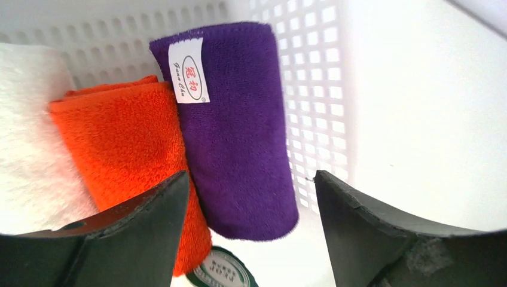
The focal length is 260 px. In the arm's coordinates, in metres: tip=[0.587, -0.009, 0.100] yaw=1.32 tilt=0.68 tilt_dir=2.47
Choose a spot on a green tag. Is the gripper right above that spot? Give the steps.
Green tag: at (222, 271)
Where the gripper would land: (245, 166)
Gap right in the image ≈ -0.018 m
Gap up in the image ≈ -0.077 m
Image right, in the arm's axes = (cos(yaw), sin(yaw)) = (cos(1.32), sin(1.32)) = (0.248, 0.969)
Image up, in the arm's axes = (-sin(yaw), cos(yaw)) = (-0.969, 0.248)
Move = gap right * image right + gap up * image up = -0.018 * (0.248, 0.969) + (-0.077) * (-0.969, 0.248) = (0.070, -0.037) m
Goal = tip + move = (0.587, -0.009) + (0.070, -0.037) = (0.657, -0.046) m
Length of the move = sqrt(0.070^2 + (-0.037)^2) = 0.079 m
Lined up (within 0.02 m)? 0.079 >= 0.02, so no
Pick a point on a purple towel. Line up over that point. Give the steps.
Purple towel: at (233, 125)
Where the gripper would land: (245, 166)
Gap right in the image ≈ -0.007 m
Gap up in the image ≈ 0.027 m
Image right, in the arm's axes = (cos(yaw), sin(yaw)) = (cos(1.32), sin(1.32)) = (0.248, 0.969)
Image up, in the arm's axes = (-sin(yaw), cos(yaw)) = (-0.969, 0.248)
Move = gap right * image right + gap up * image up = -0.007 * (0.248, 0.969) + 0.027 * (-0.969, 0.248) = (-0.028, 0.000) m
Goal = tip + move = (0.587, -0.009) + (-0.028, 0.000) = (0.559, -0.009) m
Length of the move = sqrt((-0.028)^2 + 0.000^2) = 0.028 m
Lined up before moving (within 0.02 m)? 0.028 >= 0.02, so no
